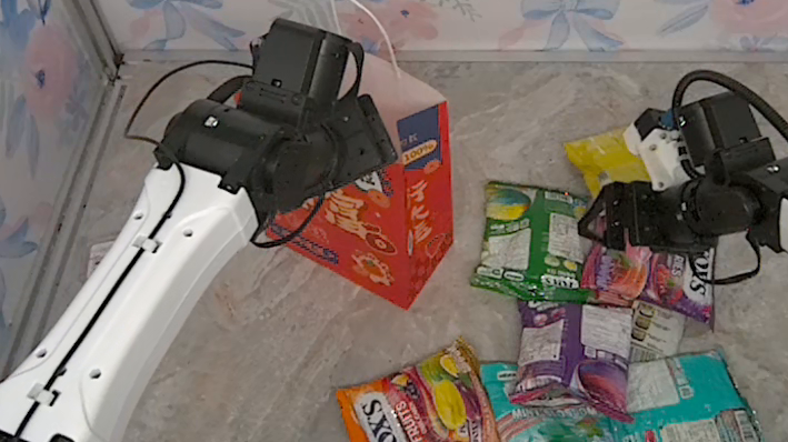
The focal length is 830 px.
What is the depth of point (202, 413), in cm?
89.6
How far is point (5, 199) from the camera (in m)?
0.99
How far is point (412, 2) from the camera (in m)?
1.20
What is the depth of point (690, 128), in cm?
75.8
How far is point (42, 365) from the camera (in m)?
0.44
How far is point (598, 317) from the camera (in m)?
0.92
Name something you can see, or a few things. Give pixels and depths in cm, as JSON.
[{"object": "teal candy packet back side", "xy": [691, 415], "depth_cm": 86.4}, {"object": "orange Fox's candy packet", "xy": [407, 430], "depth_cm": 85.2}]
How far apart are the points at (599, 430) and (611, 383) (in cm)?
5.2
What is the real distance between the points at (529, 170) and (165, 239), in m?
0.68
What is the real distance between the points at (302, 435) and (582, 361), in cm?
30.7
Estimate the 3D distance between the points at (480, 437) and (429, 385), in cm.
7.5
